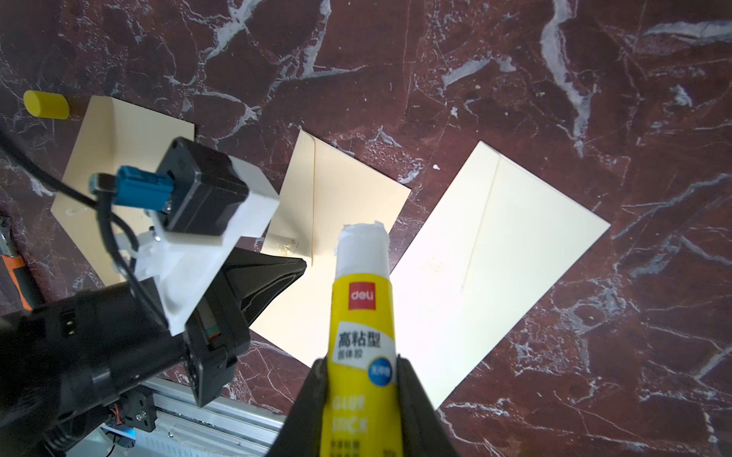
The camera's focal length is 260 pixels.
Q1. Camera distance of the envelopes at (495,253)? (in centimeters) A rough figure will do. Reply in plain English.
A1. Close to 22 cm.

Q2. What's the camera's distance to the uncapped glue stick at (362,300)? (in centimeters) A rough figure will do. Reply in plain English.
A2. Around 9 cm.

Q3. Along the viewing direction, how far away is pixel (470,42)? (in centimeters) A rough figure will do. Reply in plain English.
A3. About 19 cm from the camera.

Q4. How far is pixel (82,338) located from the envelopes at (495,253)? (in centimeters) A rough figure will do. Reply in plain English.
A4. About 27 cm apart.

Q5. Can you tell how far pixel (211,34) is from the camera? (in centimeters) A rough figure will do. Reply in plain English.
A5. Its depth is about 23 cm.

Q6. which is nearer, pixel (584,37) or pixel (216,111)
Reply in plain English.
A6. It's pixel (584,37).

